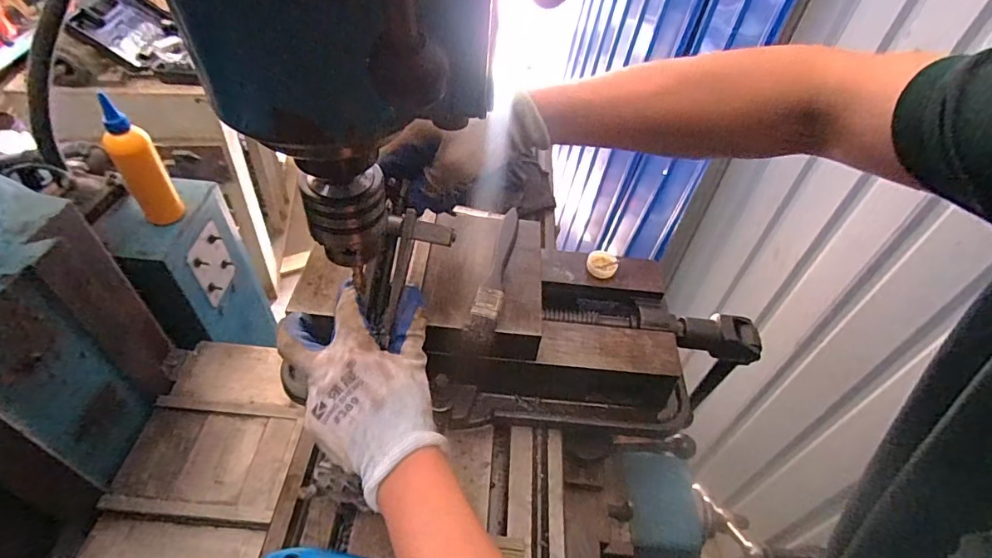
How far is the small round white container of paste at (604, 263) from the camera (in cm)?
55.0
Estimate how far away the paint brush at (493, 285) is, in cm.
47.3
